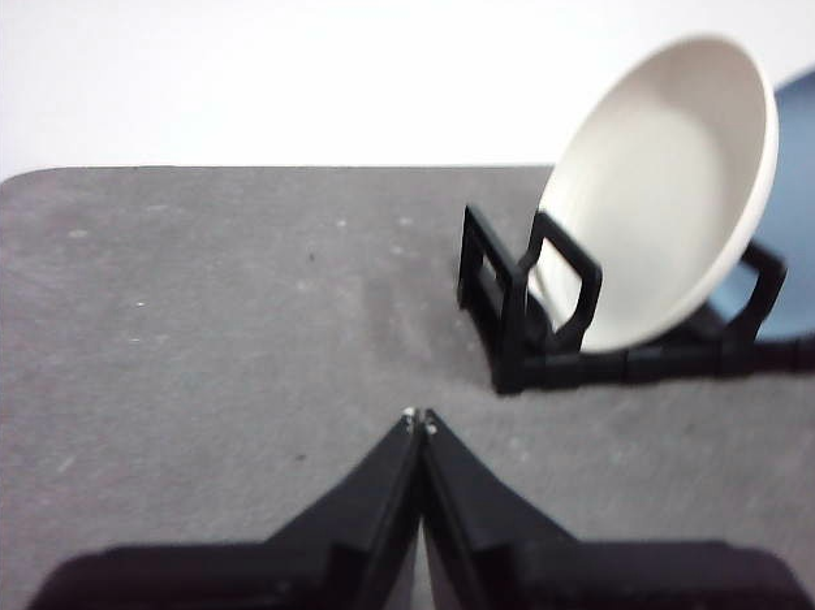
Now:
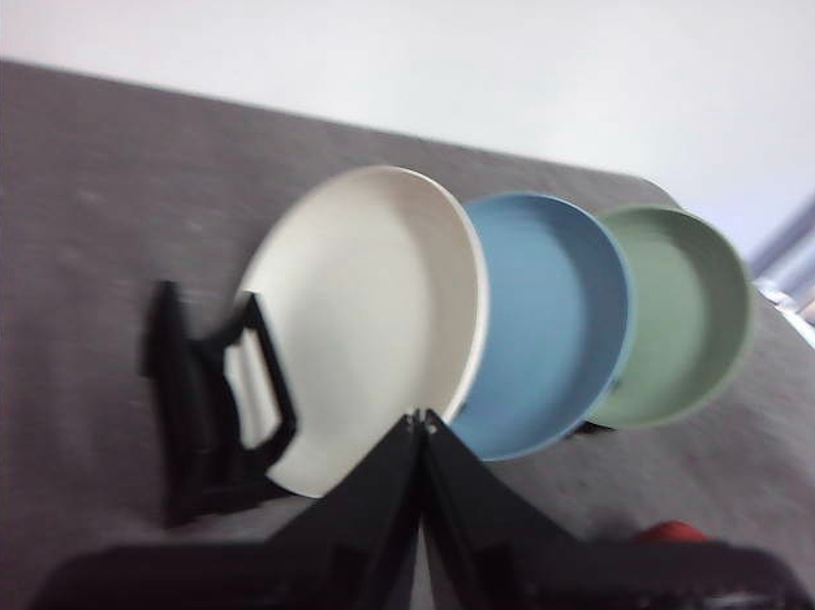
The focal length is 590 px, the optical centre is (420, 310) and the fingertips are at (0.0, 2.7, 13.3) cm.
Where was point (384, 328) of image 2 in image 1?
[677, 205]
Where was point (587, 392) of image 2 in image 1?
out of view
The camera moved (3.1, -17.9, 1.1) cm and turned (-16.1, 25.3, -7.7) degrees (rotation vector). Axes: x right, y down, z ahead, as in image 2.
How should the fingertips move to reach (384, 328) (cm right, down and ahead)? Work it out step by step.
Same point in image 1: (677, 205)
Lens distortion: small
Corrected for the turn = (677, 205) rotated by (16.1, -25.3, 7.7) degrees = (433, 56)
Disparity in y = 56 - 328 = -272 px
Pixels from centre = 56 - 310 = -254 px
Depth = (focal length × move down - pixels from centre × move ahead) / disparity = (590 × (-17.9) - (-254) × 1.1) / (-272) = (-10561 - (-279.4)) / (-272) = -10281.6 / (-272) = 37.8 cm
Right of the camera = (x - centre x) × depth / focal length = (384 - 420) × 37.8 / 590 = -2.3 cm
Down from the camera = (y - centre y) × depth / focal length = (328 - 310) × 37.8 / 590 = 1.2 cm
Offset = (right, down, depth) - fingertips = (-2.3, 1.2, 37.8) - (0.0, 2.7, 13.3) = (-2.3, -1.5, 24.5) cm
Would closing now pinch that exact spot? no
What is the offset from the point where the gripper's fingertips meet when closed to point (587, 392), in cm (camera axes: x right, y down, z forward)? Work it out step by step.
Same point in image 1: out of view, so can't triangulate
Estimated depth ≈ 37.4 cm
Right of the camera = (x - centre x) × depth / focal length = (587 - 420) × 37.4 / 590 = 10.6 cm
Down from the camera = (y - centre y) × depth / focal length = (392 - 310) × 37.4 / 590 = 5.2 cm
Offset = (right, down, depth) - fingertips = (10.6, 5.2, 37.4) - (0.0, 2.7, 13.3) = (10.6, 2.5, 24.1) cm
Would closing now pinch that exact spot? no
